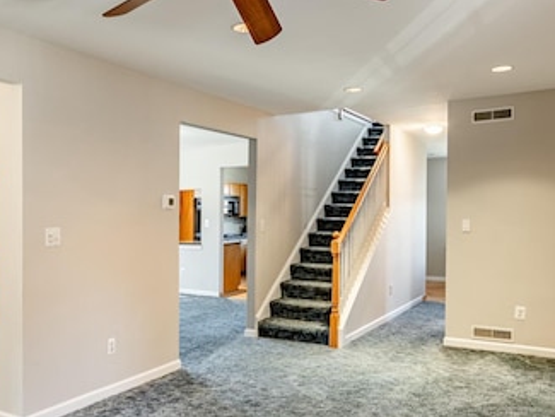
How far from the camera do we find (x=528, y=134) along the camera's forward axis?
5.25 meters

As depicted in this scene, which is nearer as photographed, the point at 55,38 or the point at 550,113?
the point at 55,38

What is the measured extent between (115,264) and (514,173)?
374 centimetres

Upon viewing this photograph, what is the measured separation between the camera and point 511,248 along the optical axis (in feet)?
17.4

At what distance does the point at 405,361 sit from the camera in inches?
198

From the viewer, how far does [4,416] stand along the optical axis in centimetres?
341

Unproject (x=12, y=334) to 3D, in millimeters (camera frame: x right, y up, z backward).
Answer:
(-1673, -793, -3397)

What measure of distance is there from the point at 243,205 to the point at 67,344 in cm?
745

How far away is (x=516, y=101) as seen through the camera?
531 cm

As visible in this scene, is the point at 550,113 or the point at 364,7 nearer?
the point at 364,7

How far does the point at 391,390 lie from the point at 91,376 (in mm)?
2227

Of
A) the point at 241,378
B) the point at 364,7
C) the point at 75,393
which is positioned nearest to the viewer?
the point at 364,7

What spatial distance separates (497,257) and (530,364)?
1023 millimetres

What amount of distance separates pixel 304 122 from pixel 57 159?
400 cm

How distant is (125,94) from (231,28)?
1.24 meters

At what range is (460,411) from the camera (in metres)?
3.76

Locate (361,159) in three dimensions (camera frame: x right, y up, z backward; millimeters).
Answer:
(1312, 764, -8808)

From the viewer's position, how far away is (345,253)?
19.4 ft

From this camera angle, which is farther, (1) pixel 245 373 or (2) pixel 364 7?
(1) pixel 245 373

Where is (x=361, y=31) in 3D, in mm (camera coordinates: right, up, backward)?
(513, 1092, -3470)

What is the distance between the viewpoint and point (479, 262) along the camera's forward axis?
545 cm

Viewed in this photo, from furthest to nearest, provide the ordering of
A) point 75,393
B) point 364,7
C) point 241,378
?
1. point 241,378
2. point 75,393
3. point 364,7

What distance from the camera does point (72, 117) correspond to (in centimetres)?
375
